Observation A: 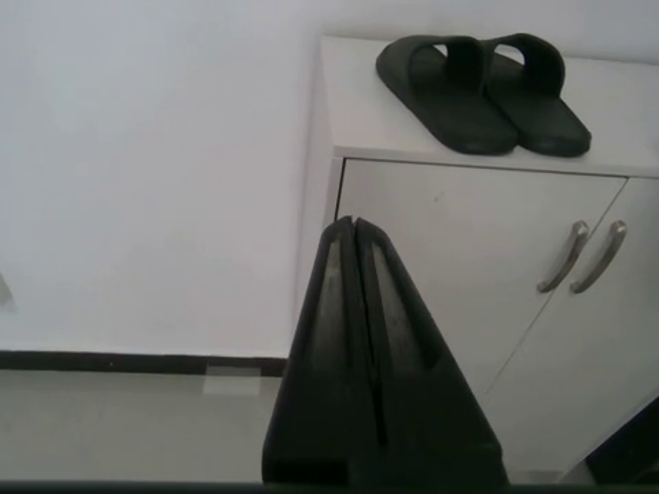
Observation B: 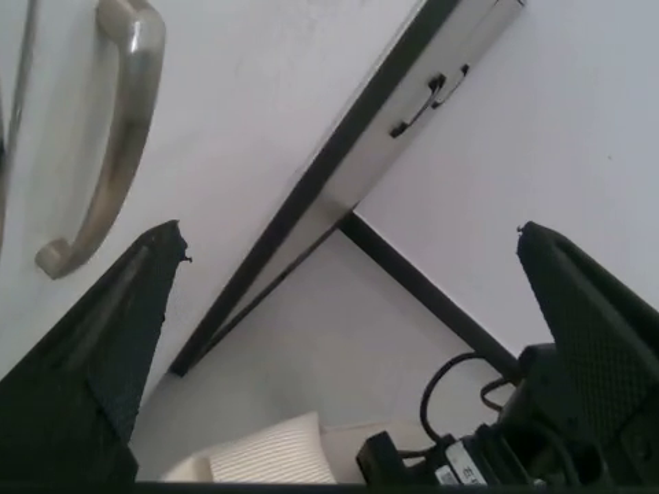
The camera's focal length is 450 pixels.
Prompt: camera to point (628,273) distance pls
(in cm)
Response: 103.0

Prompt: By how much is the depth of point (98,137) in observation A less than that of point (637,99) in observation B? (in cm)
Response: 22.4

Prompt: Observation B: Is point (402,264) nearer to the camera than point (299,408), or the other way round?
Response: point (299,408)

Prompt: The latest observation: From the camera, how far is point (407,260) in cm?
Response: 124.4

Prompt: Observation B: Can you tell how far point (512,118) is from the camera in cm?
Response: 102.2

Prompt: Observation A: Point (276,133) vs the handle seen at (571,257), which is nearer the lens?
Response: handle seen at (571,257)

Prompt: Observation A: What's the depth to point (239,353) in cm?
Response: 107.0

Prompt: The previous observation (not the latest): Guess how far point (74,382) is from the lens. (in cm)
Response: 104.2

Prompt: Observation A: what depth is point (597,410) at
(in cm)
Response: 76.8

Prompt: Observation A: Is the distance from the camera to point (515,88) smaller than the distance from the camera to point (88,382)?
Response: yes

